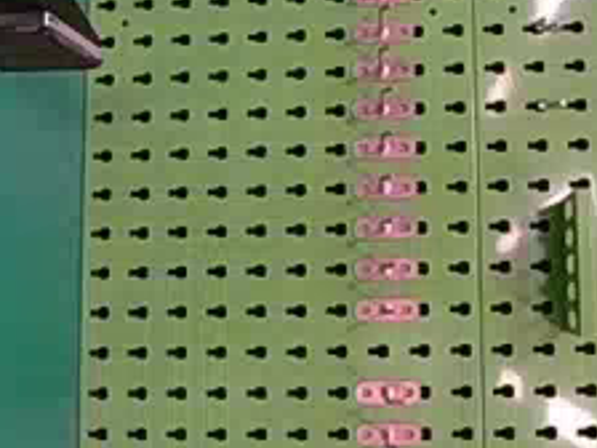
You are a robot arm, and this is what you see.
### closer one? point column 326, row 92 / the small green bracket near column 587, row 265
The small green bracket near column 587, row 265.

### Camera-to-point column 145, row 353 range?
About 75 centimeters.

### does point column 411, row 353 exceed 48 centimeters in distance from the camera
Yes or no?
Yes.

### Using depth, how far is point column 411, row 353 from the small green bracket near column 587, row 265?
About 24 centimeters.

